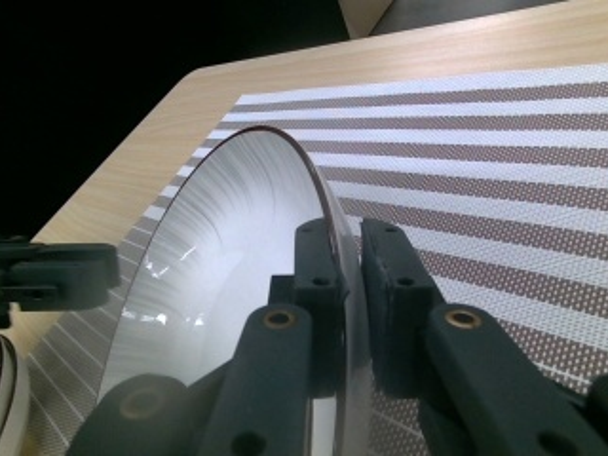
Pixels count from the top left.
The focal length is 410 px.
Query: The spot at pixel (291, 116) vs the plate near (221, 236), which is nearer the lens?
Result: The plate near (221, 236), it seems.
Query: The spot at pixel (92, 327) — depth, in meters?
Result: Roughly 0.277 m from the viewpoint.
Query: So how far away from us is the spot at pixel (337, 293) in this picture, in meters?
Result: Estimated at 0.076 m.
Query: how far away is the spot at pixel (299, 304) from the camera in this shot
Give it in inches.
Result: Looks like 3.0 in.
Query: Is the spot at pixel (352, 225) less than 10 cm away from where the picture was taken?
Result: no
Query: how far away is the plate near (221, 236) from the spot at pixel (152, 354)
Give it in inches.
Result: 2.3 in
